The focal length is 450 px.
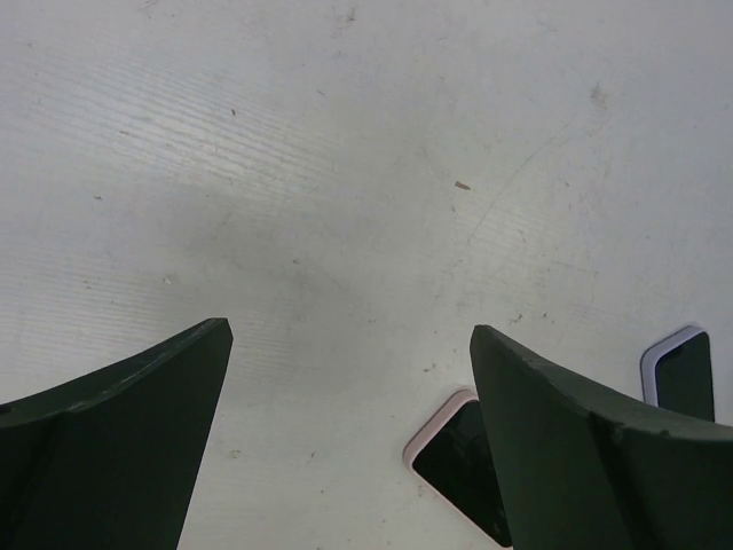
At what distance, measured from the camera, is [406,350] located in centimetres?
31.5

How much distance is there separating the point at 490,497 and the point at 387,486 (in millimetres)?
89

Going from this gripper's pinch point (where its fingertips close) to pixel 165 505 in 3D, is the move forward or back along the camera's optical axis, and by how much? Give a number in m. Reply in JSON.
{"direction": "back", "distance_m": 0.045}

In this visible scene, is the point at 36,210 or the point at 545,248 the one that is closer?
the point at 36,210

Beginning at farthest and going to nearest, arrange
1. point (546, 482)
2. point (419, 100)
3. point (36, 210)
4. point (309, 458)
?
1. point (309, 458)
2. point (419, 100)
3. point (36, 210)
4. point (546, 482)

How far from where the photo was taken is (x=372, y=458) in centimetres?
32.3

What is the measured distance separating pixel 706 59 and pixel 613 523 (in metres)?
0.428

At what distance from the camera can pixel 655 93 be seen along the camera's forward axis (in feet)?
1.133

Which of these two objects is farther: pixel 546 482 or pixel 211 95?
pixel 211 95

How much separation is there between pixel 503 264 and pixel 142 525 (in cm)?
28.4

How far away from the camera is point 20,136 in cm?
21.6

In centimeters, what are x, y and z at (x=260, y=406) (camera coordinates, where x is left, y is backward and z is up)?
(6.6, -28.6, -8.0)

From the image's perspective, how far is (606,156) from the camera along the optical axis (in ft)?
1.119

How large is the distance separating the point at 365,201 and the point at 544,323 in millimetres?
178

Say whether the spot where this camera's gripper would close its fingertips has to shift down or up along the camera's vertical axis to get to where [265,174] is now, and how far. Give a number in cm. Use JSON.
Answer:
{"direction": "up", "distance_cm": 7.8}

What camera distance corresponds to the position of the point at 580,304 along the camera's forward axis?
363mm

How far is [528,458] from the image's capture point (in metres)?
0.100

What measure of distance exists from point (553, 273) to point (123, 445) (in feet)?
1.069

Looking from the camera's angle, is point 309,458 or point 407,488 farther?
point 407,488

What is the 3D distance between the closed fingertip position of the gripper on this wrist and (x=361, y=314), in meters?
0.148

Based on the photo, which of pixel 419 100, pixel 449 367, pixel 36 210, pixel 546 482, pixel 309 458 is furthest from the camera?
pixel 449 367

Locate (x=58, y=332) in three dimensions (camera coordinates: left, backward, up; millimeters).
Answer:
(163, -239, -28)

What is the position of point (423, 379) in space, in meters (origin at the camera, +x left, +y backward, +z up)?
(-0.043, -0.325, -0.072)

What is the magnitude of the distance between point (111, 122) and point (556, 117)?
28.3 centimetres

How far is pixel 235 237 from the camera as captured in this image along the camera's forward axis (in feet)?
0.854

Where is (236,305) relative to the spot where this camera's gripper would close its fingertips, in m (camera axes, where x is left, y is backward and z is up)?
(0.071, -0.119, 0.002)

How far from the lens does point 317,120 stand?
26.3cm
